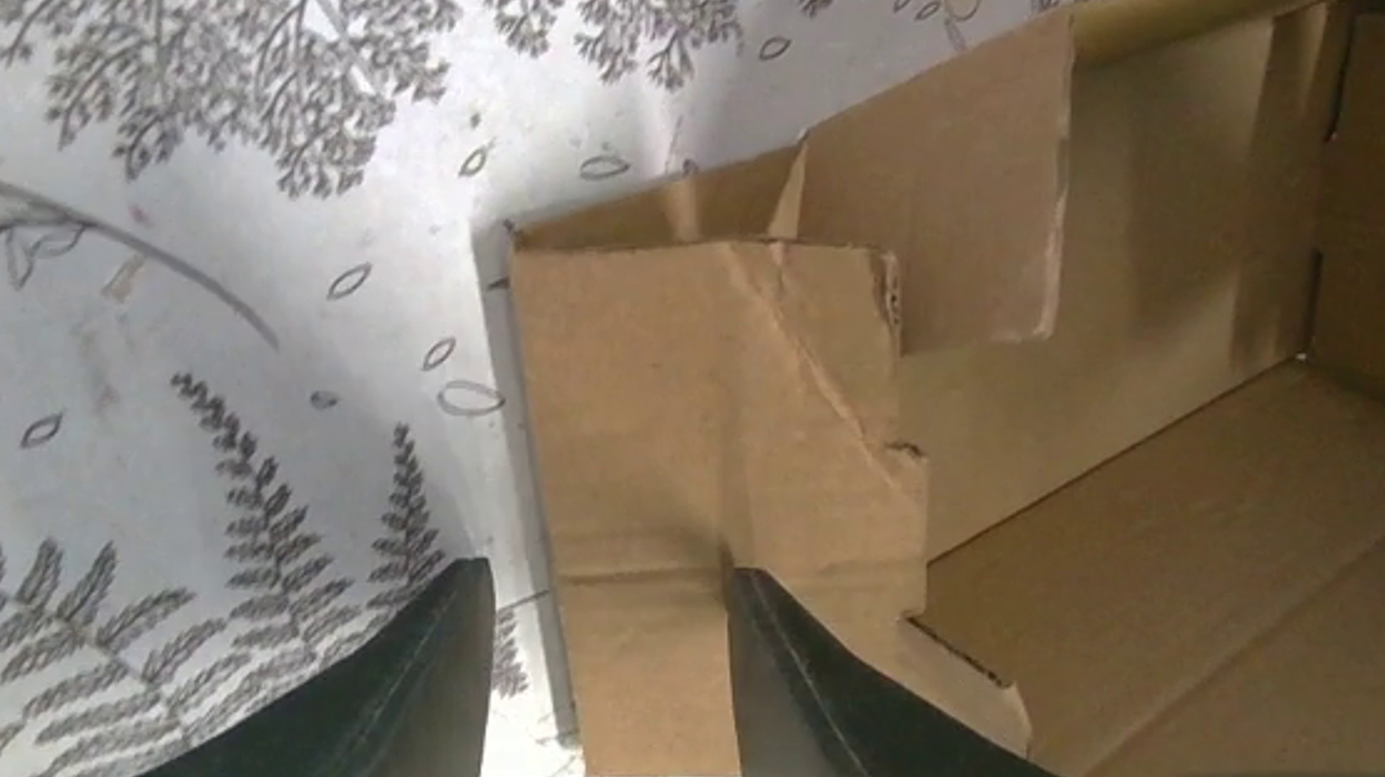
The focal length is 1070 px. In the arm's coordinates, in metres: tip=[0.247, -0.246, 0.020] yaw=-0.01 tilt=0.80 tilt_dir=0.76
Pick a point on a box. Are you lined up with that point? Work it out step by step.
Box: pixel (1039, 364)
Going straight down, the gripper lands at: (592, 571)
Error right in the image ≈ 0.113 m
Error up in the image ≈ 0.011 m
Image right, in the arm's axes = (cos(yaw), sin(yaw)) = (cos(-0.01), sin(-0.01)) = (1.000, -0.010)
Image up, in the arm's axes = (-sin(yaw), cos(yaw)) = (0.010, 1.000)
Move = error right × image right + error up × image up = 0.113 × (1.000, -0.010) + 0.011 × (0.010, 1.000) = (0.113, 0.010) m
Target = tip + move = (0.247, -0.246) + (0.113, 0.010) = (0.360, -0.236) m
Length of the move = √(0.113² + 0.010²) = 0.113 m
Lined up (within 0.02 m)? 0.113 ≥ 0.02, so no
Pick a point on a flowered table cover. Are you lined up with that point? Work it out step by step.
Flowered table cover: pixel (70, 128)
Going straight down, the gripper lands at: (592, 571)
Error right in the image ≈ -0.058 m
Error up in the image ≈ 0.061 m
Image right, in the arm's axes = (cos(yaw), sin(yaw)) = (cos(-0.01), sin(-0.01)) = (1.000, -0.010)
Image up, in the arm's axes = (-sin(yaw), cos(yaw)) = (0.010, 1.000)
Move = error right × image right + error up × image up = -0.058 × (1.000, -0.010) + 0.061 × (0.010, 1.000) = (-0.057, 0.062) m
Target = tip + move = (0.247, -0.246) + (-0.057, 0.062) = (0.190, -0.184) m
Length of the move = √((-0.057)² + 0.062²) = 0.084 m
Lined up (within 0.02 m)? 0.084 ≥ 0.02, so no
